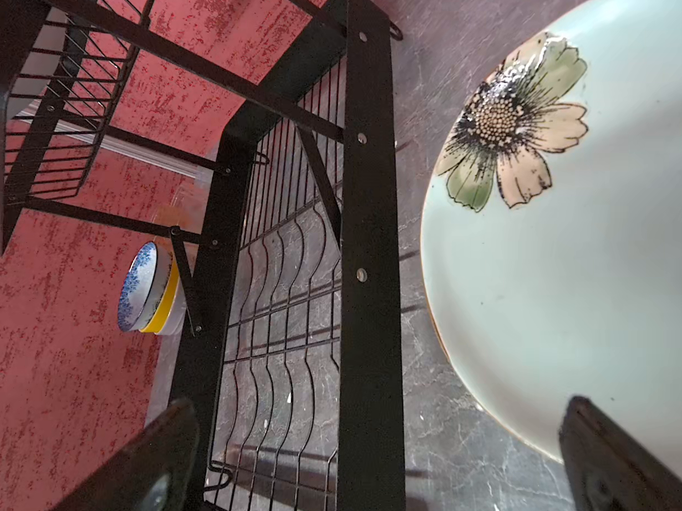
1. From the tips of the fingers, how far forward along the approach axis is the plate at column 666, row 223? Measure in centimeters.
7.7 cm
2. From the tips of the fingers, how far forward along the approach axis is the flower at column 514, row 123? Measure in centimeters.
15.2 cm
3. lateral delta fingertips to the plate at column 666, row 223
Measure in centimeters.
right 12.6 cm
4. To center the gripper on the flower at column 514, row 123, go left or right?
right
